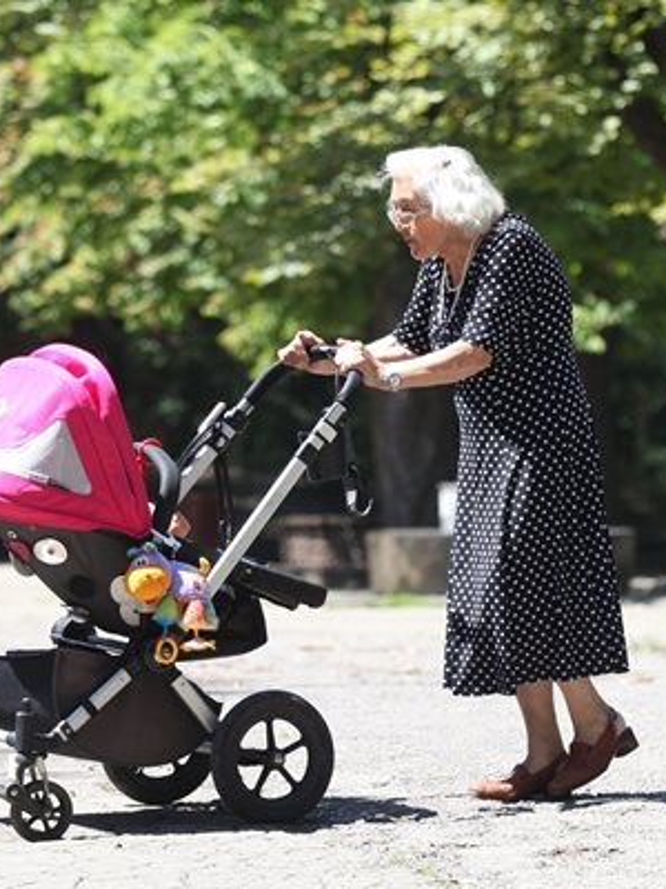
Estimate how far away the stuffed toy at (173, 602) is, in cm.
767.2
